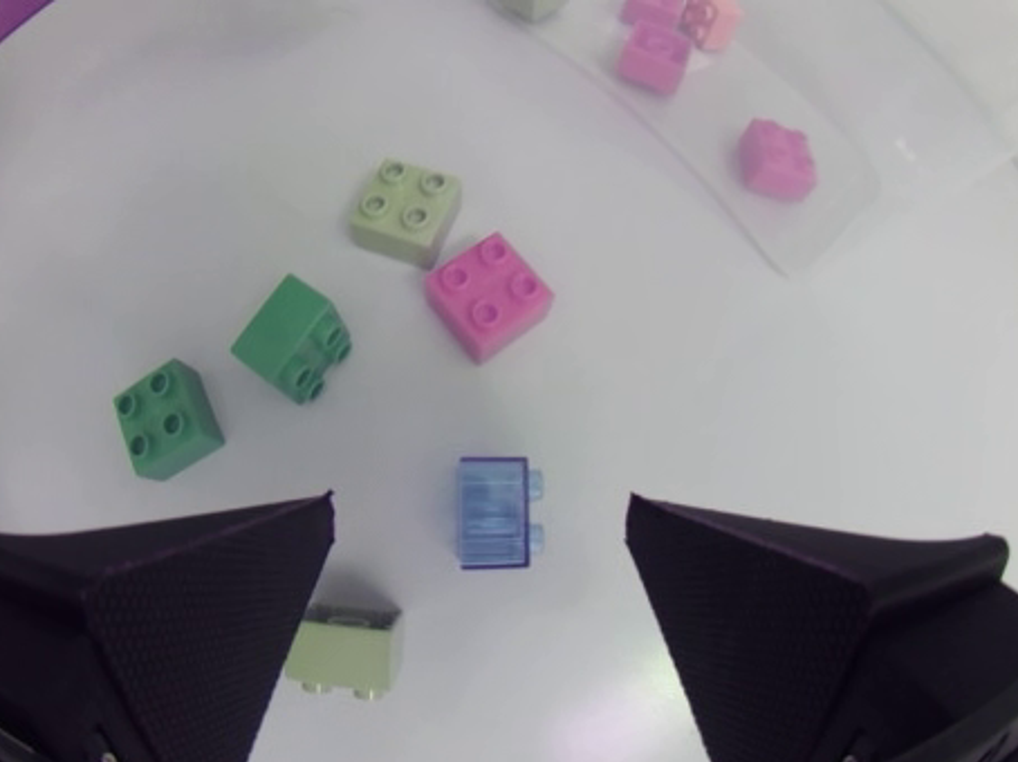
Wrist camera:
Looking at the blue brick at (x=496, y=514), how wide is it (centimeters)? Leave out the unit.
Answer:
2.1
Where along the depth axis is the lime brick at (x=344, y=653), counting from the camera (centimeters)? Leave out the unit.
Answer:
12.3
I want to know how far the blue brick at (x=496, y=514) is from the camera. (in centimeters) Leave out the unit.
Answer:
13.9
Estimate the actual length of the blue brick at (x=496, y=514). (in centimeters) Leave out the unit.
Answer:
3.1
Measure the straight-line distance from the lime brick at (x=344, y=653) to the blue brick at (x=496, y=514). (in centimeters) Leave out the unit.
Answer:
5.9
